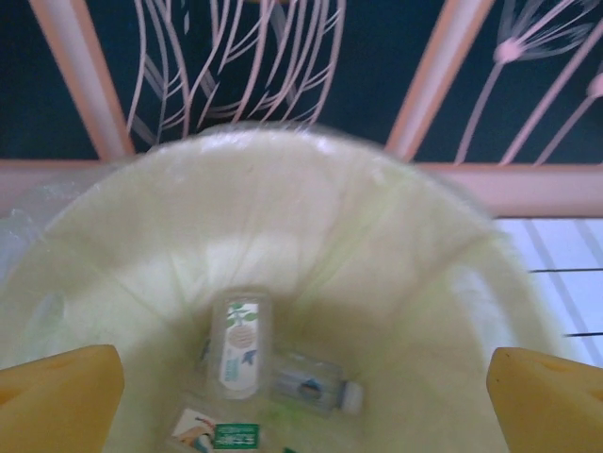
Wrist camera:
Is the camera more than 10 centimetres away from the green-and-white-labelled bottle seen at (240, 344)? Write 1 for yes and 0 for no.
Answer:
1
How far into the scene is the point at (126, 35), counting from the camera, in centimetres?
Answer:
32.5 centimetres
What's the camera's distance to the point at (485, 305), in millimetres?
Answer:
219 millimetres
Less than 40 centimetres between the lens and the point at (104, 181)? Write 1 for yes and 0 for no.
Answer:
1
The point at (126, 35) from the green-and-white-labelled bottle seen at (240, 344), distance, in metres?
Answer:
0.290 metres
